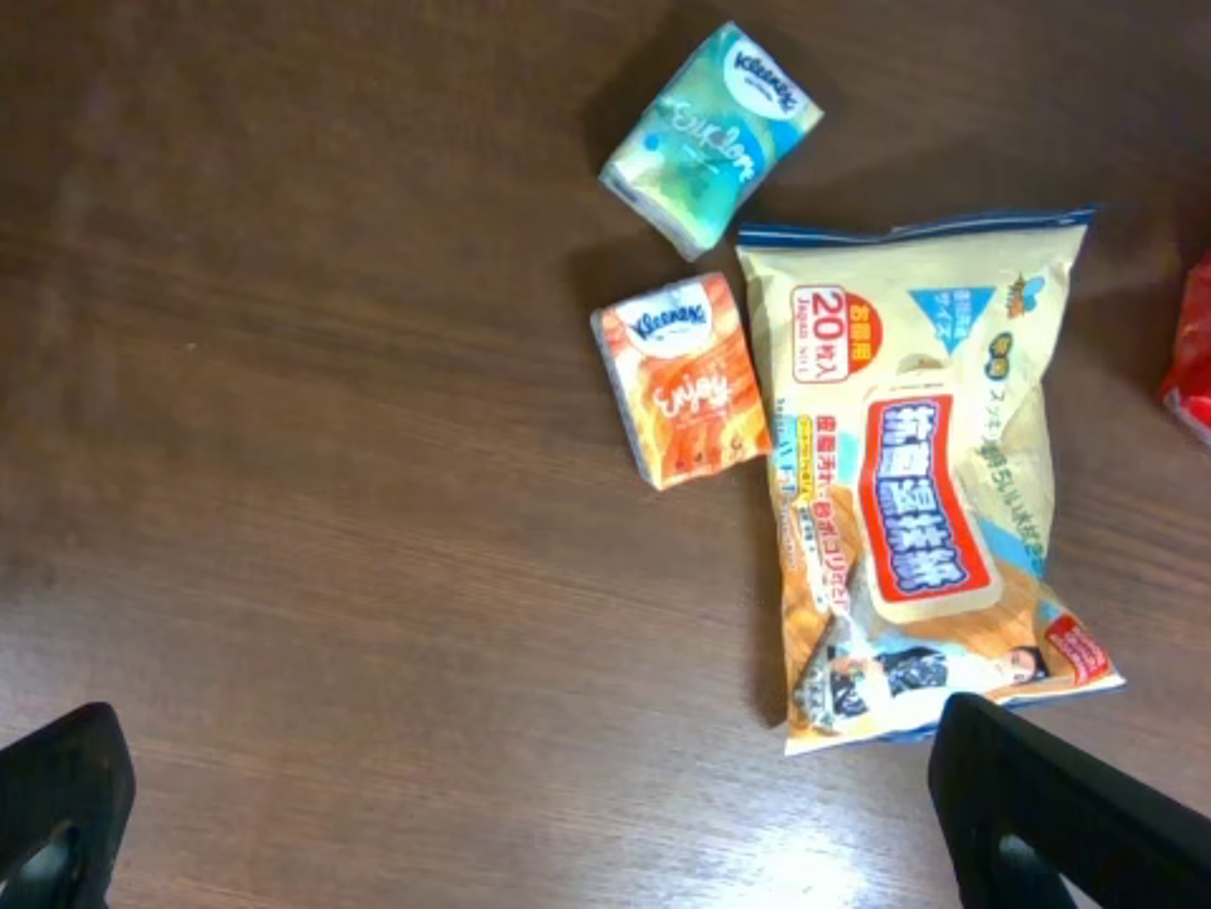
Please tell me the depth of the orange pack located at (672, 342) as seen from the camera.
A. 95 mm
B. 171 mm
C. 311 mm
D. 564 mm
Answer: C
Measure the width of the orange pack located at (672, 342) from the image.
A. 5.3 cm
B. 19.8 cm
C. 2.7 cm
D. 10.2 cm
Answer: A
